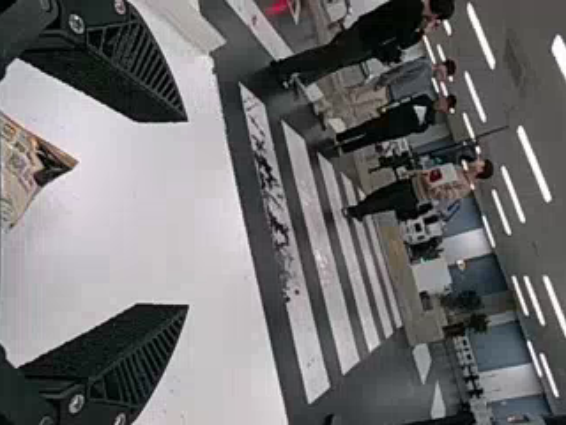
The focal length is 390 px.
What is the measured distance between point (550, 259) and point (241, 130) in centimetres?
644.9

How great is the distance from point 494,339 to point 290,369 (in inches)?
526.25

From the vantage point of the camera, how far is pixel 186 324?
0.454 meters

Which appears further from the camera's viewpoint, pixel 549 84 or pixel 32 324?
pixel 549 84

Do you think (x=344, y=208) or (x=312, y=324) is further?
(x=344, y=208)

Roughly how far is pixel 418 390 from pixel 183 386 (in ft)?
19.568

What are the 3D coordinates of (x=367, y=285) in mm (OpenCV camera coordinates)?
(1023, 887, 4568)

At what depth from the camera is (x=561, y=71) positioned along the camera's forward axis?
3.758 m

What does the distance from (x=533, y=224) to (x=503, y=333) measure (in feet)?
25.323

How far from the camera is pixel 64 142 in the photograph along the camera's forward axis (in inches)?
15.36

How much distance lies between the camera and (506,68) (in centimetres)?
552.2

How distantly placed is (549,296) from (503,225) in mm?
3239

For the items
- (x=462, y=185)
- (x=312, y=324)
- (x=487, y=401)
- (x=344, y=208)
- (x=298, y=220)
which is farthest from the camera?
(x=487, y=401)

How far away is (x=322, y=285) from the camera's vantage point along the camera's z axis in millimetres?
3175

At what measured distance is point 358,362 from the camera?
3.379 meters

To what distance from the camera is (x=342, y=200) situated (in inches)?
187.83

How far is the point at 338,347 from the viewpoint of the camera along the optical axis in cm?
306.4

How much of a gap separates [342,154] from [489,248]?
34.442 feet

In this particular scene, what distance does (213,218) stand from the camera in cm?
57.2

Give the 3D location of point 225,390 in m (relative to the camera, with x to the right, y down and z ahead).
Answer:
(-0.069, 0.217, 0.477)

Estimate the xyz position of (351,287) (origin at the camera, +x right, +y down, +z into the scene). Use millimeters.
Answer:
(714, 779, 3935)

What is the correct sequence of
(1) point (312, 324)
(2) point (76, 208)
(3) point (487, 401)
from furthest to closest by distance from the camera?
(3) point (487, 401) > (1) point (312, 324) > (2) point (76, 208)

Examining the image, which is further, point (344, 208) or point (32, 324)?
point (344, 208)
